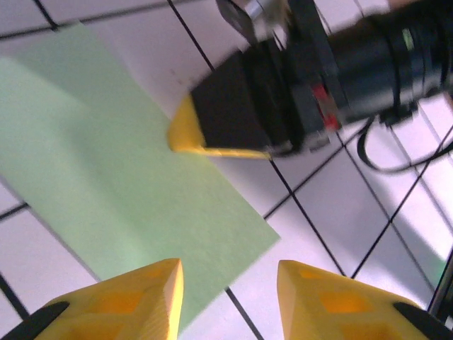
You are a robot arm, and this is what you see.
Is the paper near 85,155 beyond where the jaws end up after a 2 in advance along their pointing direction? yes
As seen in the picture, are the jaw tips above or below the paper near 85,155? below
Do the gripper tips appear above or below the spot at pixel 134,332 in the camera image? above
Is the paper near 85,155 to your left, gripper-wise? yes
